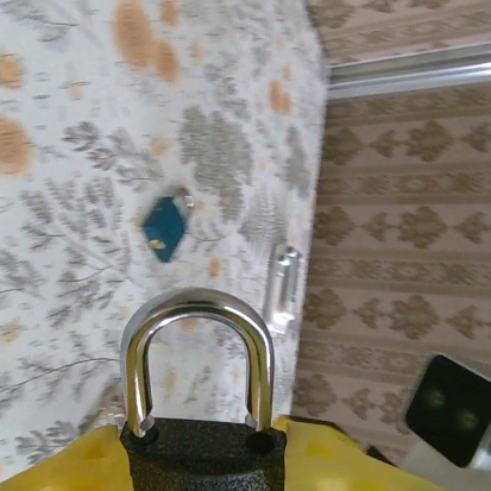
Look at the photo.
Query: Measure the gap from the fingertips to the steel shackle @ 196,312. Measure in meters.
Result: The fingertips are 0.034 meters from the steel shackle @ 196,312.
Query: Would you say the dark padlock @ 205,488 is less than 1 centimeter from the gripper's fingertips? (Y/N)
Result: N
